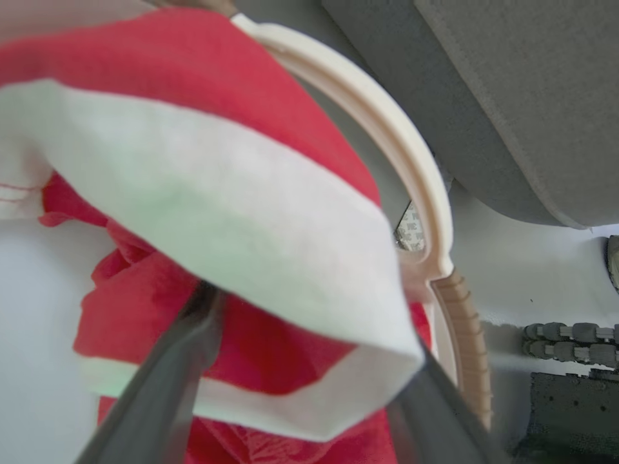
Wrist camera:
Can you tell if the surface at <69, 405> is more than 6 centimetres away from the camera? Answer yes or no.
Yes
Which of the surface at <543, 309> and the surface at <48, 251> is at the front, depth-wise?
The surface at <48, 251>
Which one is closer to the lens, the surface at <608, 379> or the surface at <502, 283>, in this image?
The surface at <608, 379>
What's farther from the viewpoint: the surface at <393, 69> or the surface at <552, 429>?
The surface at <552, 429>
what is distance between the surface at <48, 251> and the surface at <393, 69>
27.2 centimetres
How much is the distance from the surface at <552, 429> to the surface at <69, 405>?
44.9 centimetres
